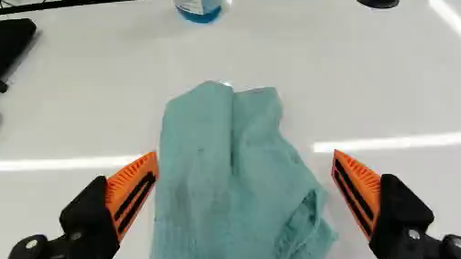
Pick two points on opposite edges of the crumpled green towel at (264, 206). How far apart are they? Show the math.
Physical size ~ 16.9 cm
Edges: (155, 197), (324, 212)
Size in the image = sqrt((324 - 155)**2 + (212 - 197)**2) = 170 px
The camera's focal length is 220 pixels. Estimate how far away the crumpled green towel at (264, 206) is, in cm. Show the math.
Distance from the camera = focal length * physical size / size in the image = 220 * 16.9 / 170 = 21.9 cm
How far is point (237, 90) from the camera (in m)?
0.35
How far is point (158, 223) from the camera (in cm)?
21.0
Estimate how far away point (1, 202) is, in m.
0.26
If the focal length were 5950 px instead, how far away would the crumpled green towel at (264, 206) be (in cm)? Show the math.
Distance from the camera = focal length * physical size / size in the image = 5950 * 16.9 / 170 = 591.5 cm
